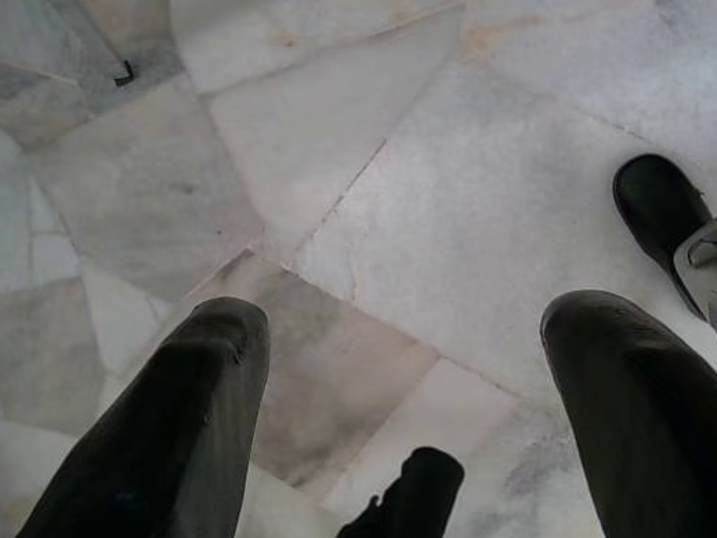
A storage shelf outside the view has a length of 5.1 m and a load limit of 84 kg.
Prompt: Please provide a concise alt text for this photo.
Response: Two dark gripper fingers point over a pale stone floor, with other black objects at the right and the bottom.

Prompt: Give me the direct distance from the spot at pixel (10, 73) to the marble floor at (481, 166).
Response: 678 millimetres.

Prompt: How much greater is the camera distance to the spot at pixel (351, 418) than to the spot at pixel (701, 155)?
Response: 192 millimetres.

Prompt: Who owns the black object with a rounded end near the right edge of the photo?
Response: The photo cannot show that.

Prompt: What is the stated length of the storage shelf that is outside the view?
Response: The stated length of the storage shelf is 5.1 m.

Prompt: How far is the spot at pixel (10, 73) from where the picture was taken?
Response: 826 millimetres.

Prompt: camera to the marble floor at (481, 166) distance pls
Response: 658 millimetres.

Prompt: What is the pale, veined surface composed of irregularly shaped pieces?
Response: It is a floor laid with pieces of stone that resemble marble.

